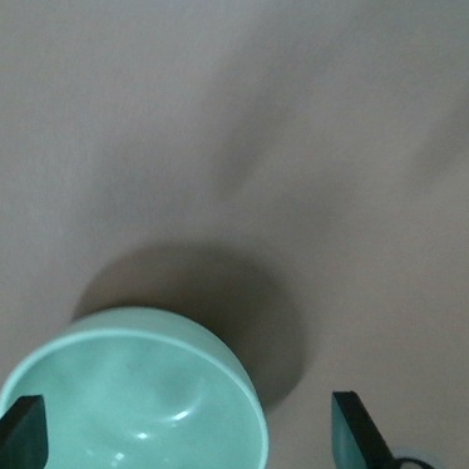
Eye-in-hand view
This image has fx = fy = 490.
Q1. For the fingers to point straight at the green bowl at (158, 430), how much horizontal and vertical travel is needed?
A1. Left by 0.026 m, down by 0.073 m

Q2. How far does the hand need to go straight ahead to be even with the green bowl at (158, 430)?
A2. 0.108 m

